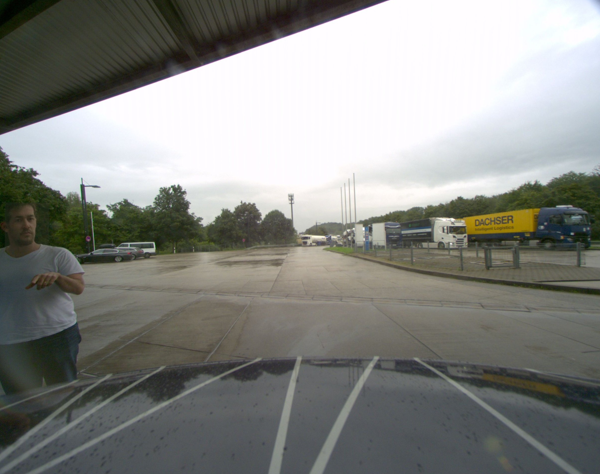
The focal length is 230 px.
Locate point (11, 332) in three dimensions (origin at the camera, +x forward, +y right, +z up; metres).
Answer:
(1.42, -1.83, -0.60)

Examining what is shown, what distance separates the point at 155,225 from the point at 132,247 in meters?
17.1

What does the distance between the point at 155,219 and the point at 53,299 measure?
48775mm

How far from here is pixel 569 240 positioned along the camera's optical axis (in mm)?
19382

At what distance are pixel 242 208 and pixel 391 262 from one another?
49.1 metres

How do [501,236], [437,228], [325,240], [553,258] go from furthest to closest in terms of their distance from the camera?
[325,240]
[437,228]
[501,236]
[553,258]

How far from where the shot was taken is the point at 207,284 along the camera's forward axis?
9096 millimetres

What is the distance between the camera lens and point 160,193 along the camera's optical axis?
4309cm

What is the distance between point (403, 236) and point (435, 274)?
891 inches

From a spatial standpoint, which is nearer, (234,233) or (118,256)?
(118,256)

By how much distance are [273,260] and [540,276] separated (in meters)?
16.1

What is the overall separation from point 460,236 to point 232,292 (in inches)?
1128

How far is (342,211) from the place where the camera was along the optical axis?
3669 cm

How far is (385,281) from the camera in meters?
8.84

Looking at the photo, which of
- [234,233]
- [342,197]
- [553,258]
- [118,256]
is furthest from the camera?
[234,233]

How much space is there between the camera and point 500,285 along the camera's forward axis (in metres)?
6.96

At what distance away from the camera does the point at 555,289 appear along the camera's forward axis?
6081mm

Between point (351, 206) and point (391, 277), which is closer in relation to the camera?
point (391, 277)

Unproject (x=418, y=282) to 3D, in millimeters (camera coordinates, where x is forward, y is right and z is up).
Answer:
(8304, 4302, -1681)

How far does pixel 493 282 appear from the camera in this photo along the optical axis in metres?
7.30

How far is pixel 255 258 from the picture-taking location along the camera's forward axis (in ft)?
74.8

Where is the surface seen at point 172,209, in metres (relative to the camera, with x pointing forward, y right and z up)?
(43.73, -24.62, 5.30)

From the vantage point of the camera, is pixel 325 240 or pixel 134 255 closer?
pixel 134 255
